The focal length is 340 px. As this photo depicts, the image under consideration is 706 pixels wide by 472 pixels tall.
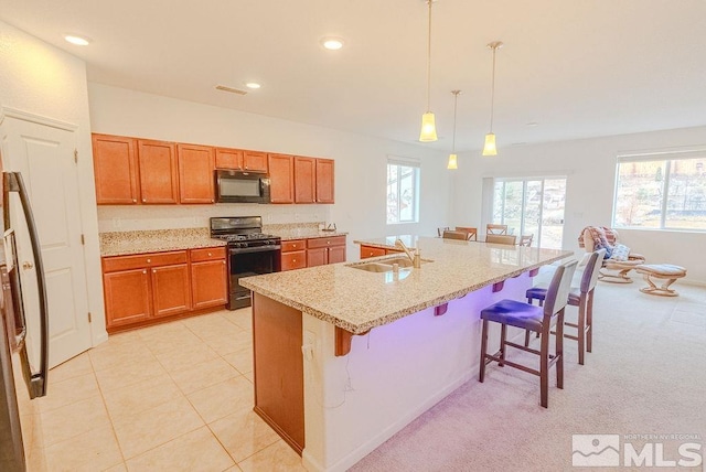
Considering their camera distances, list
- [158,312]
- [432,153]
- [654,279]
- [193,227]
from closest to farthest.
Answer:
1. [158,312]
2. [193,227]
3. [654,279]
4. [432,153]

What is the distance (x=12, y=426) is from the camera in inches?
31.1

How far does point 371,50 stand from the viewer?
2801 millimetres

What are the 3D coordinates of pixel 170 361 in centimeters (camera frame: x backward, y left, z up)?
(-292, 155, -106)

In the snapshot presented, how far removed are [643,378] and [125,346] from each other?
14.4 ft

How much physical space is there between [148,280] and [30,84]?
1.90 m

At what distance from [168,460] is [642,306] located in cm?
544

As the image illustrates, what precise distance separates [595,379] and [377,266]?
1.88 meters

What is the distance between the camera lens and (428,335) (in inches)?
87.3

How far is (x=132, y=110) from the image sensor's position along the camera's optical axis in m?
3.81

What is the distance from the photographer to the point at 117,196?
3541mm

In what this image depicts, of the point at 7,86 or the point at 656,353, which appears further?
the point at 656,353

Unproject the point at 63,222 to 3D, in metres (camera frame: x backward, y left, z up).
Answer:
(-2.88, 2.43, 0.12)

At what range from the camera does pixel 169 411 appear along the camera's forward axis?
223cm

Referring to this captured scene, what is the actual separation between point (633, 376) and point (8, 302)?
374 centimetres

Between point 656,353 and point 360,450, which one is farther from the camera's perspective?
point 656,353

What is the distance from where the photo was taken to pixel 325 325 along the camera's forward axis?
5.22 feet

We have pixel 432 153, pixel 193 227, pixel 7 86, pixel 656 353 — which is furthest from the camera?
pixel 432 153

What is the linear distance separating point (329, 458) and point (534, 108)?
4.63 m

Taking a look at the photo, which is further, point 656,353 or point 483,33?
point 656,353

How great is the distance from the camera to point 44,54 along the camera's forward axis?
8.84 ft

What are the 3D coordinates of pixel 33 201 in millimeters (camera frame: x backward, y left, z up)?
(-2627, 2444, 266)

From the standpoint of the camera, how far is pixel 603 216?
6383 millimetres
